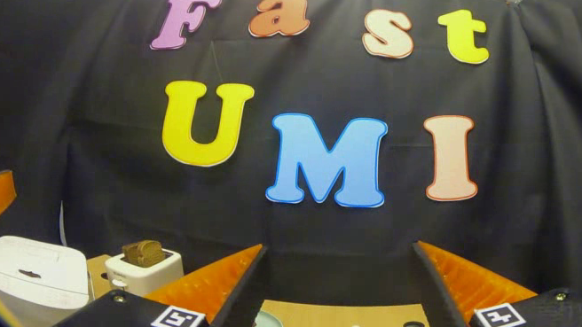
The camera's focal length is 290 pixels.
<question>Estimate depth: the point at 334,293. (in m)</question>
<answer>0.775 m</answer>
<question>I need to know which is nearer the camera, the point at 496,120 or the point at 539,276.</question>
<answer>the point at 539,276</answer>
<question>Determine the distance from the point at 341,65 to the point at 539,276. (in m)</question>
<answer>0.994 m</answer>
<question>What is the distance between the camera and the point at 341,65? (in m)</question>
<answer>0.863 m</answer>
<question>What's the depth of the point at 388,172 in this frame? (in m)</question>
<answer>0.796 m</answer>
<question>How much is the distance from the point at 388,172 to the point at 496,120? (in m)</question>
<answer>0.419 m</answer>
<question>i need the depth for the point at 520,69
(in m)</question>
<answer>0.694 m</answer>
